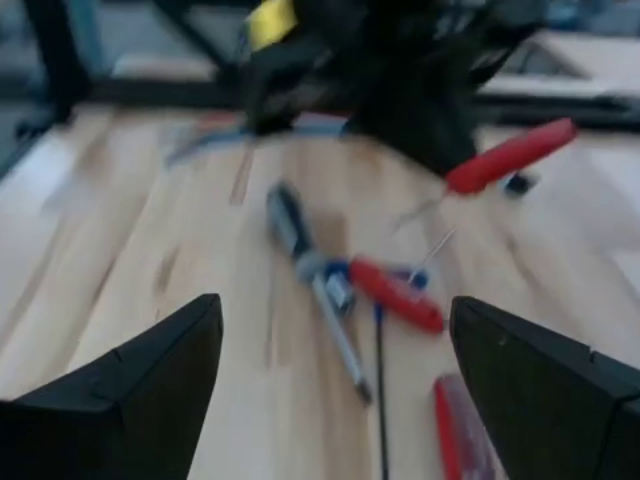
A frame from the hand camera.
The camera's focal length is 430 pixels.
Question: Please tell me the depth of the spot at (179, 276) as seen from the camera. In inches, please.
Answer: The camera is 12.4 inches from the spot at (179, 276).

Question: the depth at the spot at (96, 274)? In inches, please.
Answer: 12.2 inches, roughly.

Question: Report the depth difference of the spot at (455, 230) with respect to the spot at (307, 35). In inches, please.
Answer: Depth difference is 7.6 inches.

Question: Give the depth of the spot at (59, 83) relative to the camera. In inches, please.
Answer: About 19.3 inches.

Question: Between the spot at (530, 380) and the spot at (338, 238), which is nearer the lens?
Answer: The spot at (530, 380) is the nearer one.

